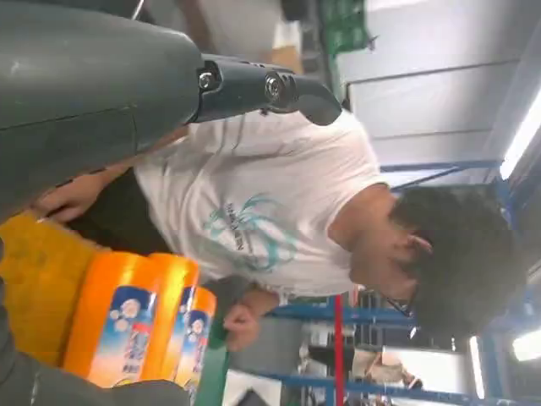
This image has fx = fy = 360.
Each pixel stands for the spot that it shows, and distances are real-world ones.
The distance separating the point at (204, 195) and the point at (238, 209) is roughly three inches.
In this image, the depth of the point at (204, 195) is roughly twenty-five inches.
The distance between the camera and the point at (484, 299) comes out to nineteen inches.
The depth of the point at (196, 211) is twenty-five inches.
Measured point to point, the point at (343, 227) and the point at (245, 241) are seven inches apart.
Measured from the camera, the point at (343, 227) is twenty-four inches away.
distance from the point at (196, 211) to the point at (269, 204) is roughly five inches
